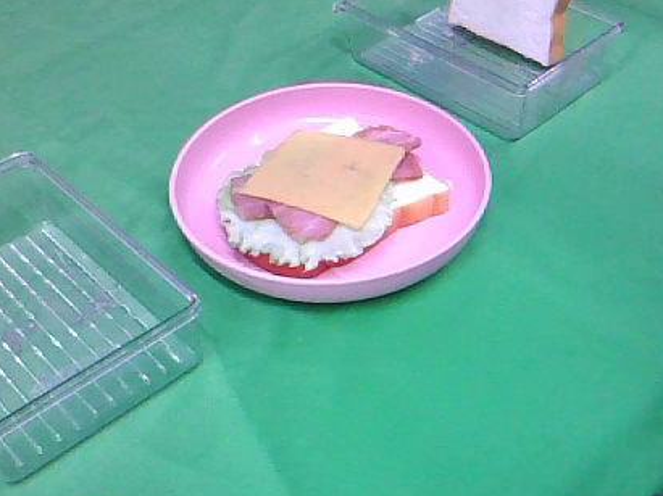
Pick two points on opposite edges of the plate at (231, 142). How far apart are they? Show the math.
Real size ≈ 20.7 cm
Opposite edges: (170, 192), (489, 192)
Apparent size = 489 − 170 = 319 px
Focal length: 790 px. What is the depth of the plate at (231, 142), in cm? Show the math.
Depth = focal length × real size / apparent size = 790 × 20.7 / 319 = 51.3 cm
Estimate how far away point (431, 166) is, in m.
0.562
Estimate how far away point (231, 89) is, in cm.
64.8
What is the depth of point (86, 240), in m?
0.506
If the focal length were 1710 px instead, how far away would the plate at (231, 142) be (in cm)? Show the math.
Depth = focal length × real size / apparent size = 1710 × 20.7 / 319 = 111.0 cm
